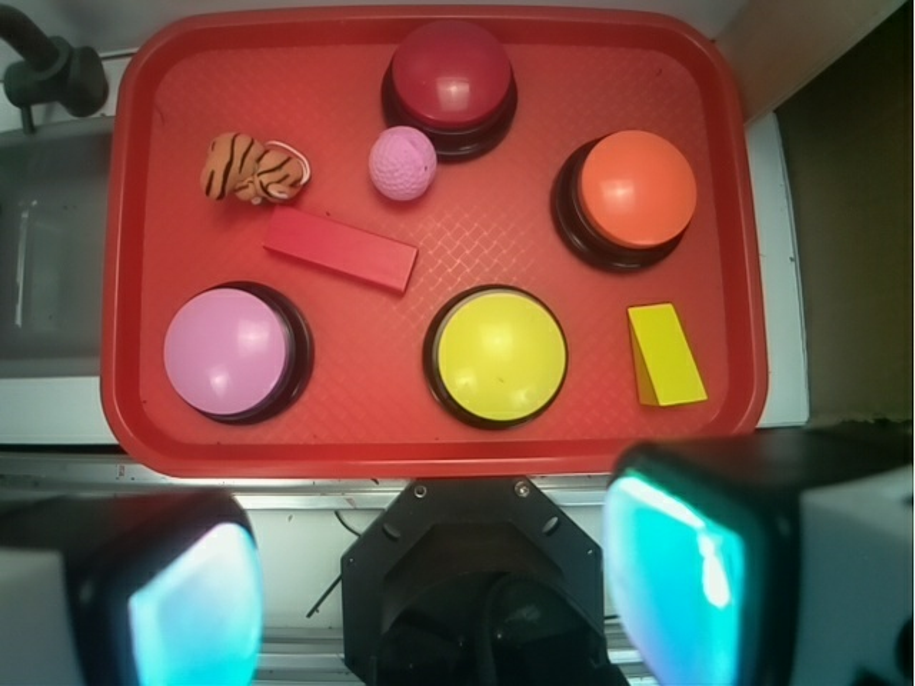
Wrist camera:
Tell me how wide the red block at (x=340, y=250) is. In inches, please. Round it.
~1 in
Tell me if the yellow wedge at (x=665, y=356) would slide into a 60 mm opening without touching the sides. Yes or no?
Yes
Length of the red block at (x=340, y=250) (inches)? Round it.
~4 in
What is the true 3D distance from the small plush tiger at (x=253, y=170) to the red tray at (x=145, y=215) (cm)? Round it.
~9 cm
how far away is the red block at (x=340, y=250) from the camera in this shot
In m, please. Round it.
~0.29 m
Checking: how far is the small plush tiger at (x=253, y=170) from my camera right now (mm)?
~276 mm
